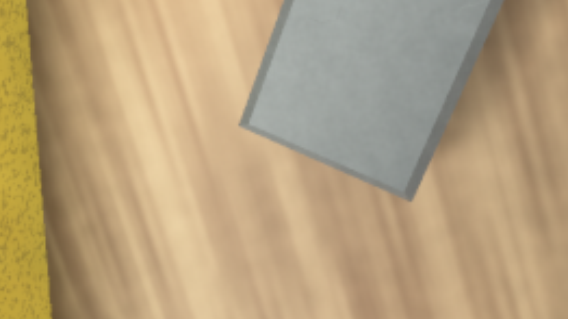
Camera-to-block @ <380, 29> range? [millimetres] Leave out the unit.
106
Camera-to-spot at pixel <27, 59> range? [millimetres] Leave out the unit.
132
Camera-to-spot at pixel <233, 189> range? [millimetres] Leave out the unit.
134
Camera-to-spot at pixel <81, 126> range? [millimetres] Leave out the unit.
137
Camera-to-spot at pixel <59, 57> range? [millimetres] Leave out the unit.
134
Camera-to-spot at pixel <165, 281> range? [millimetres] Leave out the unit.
141
